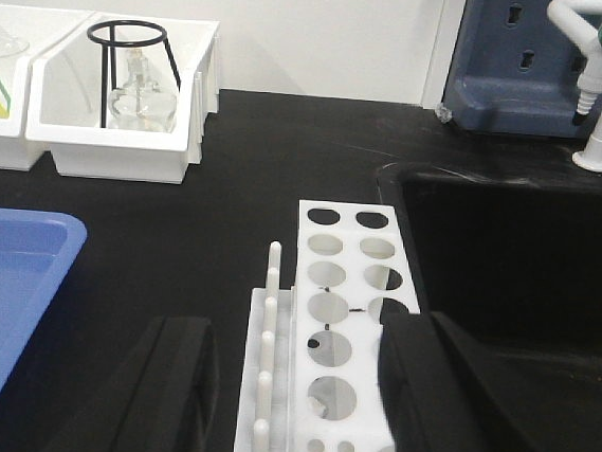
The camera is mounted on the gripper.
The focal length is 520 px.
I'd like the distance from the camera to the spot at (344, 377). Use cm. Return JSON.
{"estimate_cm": 25.5}
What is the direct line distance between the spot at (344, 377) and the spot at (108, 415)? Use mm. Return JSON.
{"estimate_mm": 185}
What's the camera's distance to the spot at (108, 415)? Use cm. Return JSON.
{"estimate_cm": 8.3}
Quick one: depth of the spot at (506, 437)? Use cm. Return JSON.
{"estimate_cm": 7.6}
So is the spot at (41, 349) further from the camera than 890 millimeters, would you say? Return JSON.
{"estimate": false}
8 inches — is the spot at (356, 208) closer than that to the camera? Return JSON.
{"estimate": false}
